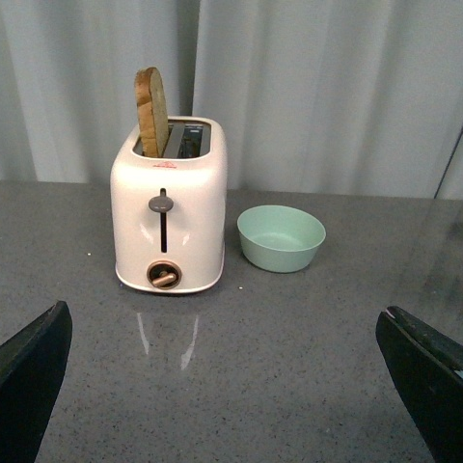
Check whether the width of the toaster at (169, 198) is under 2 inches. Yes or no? no
